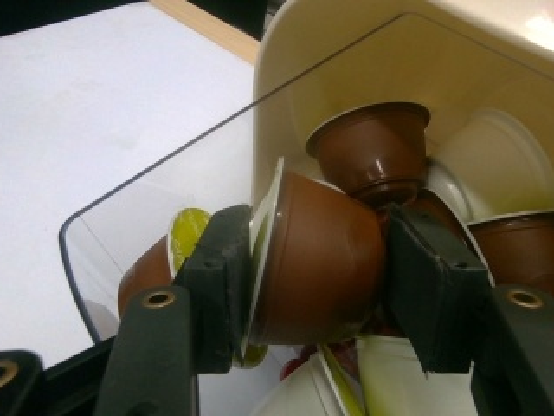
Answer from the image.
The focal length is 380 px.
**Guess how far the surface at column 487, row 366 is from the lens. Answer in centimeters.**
Estimated at 6.8 cm.

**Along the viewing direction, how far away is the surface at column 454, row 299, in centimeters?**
The depth is 6.9 cm.

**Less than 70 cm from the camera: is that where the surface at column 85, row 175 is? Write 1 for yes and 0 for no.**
1

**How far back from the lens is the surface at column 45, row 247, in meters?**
0.263 m.

